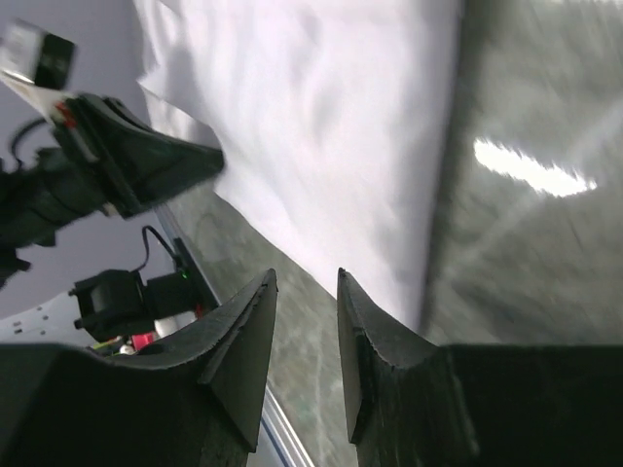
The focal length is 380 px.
Who's closer to the camera, point (29, 192) or point (201, 193)?
point (29, 192)
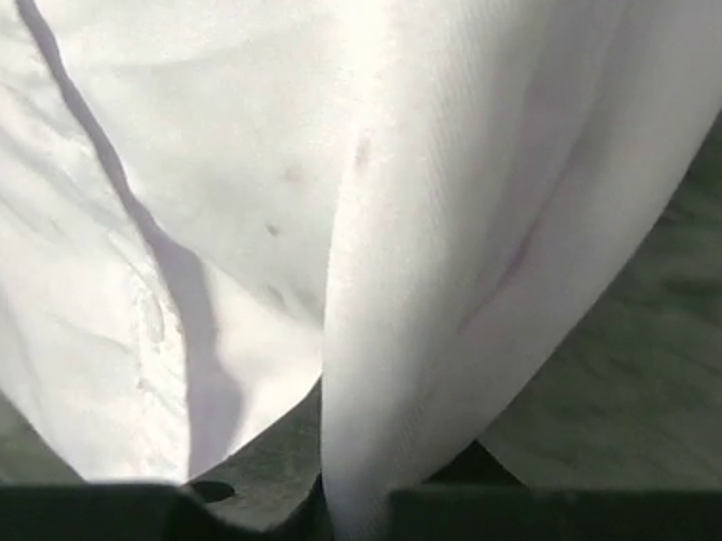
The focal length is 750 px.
Who's closer to the camera, point (564, 229) or point (168, 73)?
point (564, 229)
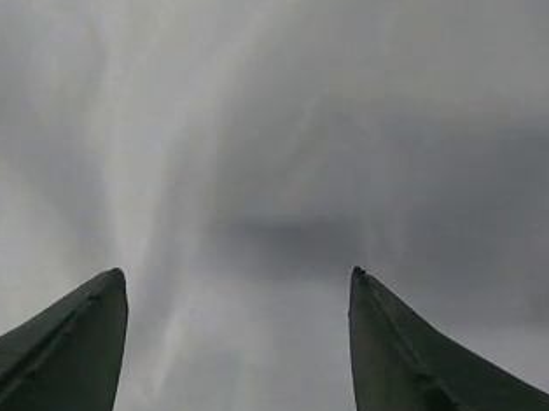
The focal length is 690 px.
Who's closer to the camera, point (261, 385) or point (324, 114)?
point (324, 114)
